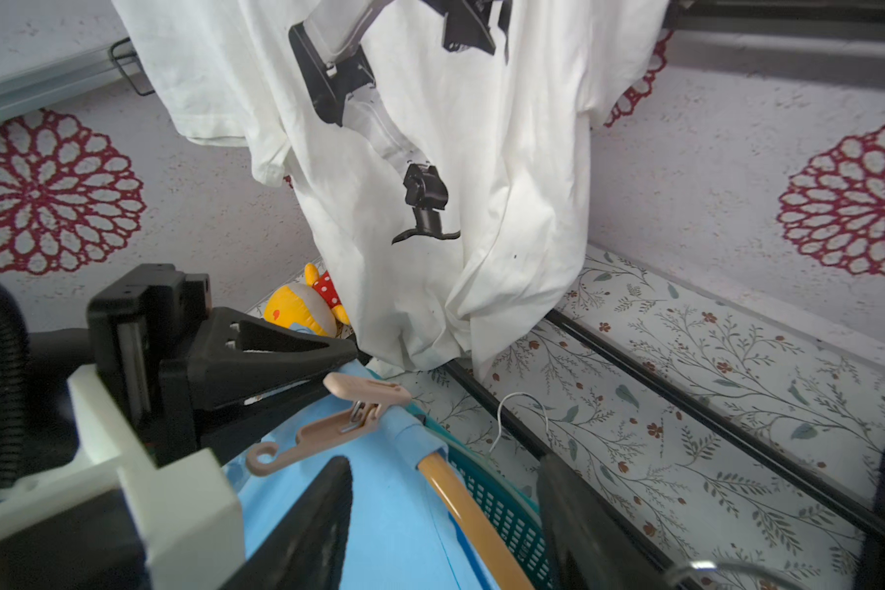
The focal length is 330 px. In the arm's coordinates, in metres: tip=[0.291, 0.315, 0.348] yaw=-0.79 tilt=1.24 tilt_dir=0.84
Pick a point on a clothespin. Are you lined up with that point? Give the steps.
Clothespin: at (372, 394)
Where the gripper would land if lowered straight down: (467, 519)
Error right in the picture ≈ -0.042 m
Error up in the picture ≈ 0.046 m
Picture right, in the arm's axes = (cos(yaw), sin(yaw)) = (cos(-0.79), sin(-0.79)) = (0.704, -0.710)
Picture up, in the arm's axes = (-sin(yaw), cos(yaw)) = (0.710, 0.704)
Move = error right · picture right + error up · picture up = -0.042 · (0.704, -0.710) + 0.046 · (0.710, 0.704) = (0.003, 0.062) m
Target = tip + move = (0.291, 0.315) + (0.003, 0.062) = (0.294, 0.377) m
Length of the move = √(0.003² + 0.062²) = 0.062 m
Lined up (within 0.02 m)? 0.062 ≥ 0.02, so no
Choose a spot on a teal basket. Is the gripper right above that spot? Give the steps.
Teal basket: at (510, 511)
Where the gripper would land if lowered straight down: (467, 519)
Error right in the picture ≈ 0.016 m
Error up in the picture ≈ 0.043 m
Picture right, in the arm's axes = (cos(yaw), sin(yaw)) = (cos(-0.79), sin(-0.79)) = (0.704, -0.710)
Picture up, in the arm's axes = (-sin(yaw), cos(yaw)) = (0.710, 0.704)
Move = error right · picture right + error up · picture up = 0.016 · (0.704, -0.710) + 0.043 · (0.710, 0.704) = (0.042, 0.019) m
Target = tip + move = (0.291, 0.315) + (0.042, 0.019) = (0.333, 0.334) m
Length of the move = √(0.042² + 0.019²) = 0.046 m
Lined up (within 0.02 m)? 0.046 ≥ 0.02, so no
